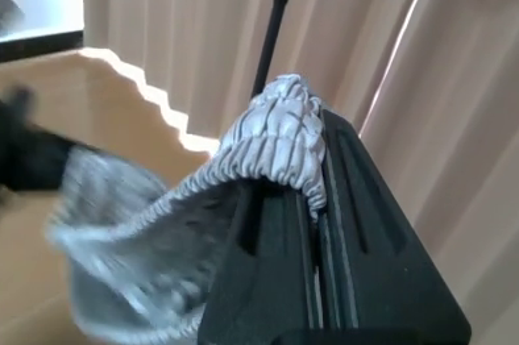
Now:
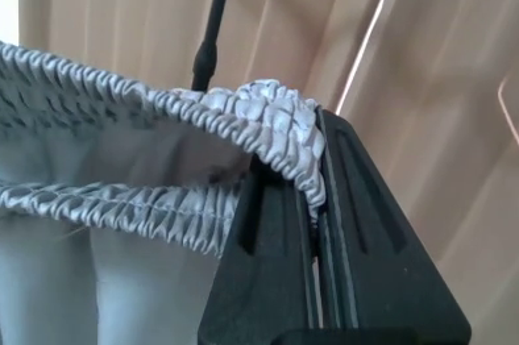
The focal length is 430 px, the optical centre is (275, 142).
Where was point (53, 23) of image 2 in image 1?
out of view
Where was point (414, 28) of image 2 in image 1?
out of view
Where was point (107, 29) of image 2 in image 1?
out of view
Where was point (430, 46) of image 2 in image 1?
out of view
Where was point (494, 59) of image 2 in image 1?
out of view
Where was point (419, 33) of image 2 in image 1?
out of view
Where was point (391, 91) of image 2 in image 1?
out of view
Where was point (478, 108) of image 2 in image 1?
out of view
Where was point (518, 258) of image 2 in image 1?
out of view
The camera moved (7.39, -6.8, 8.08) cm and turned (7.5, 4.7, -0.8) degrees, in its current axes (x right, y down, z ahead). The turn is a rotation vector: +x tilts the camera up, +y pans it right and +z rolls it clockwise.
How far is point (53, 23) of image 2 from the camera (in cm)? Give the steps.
Same point in image 1: out of view, so can't triangulate
Estimated depth ~ 117.3 cm
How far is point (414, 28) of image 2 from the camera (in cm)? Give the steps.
Same point in image 1: out of view, so can't triangulate
Estimated depth ~ 67.2 cm
